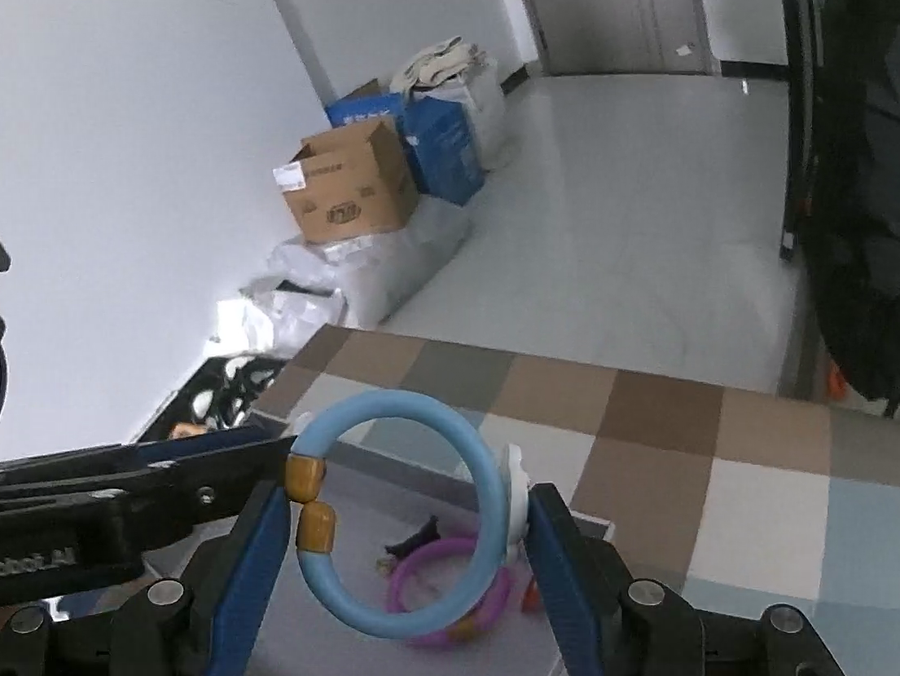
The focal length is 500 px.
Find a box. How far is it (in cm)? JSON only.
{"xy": [347, 183], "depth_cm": 104.4}
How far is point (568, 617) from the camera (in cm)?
7.8
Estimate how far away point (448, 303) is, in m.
1.065
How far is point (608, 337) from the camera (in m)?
0.854
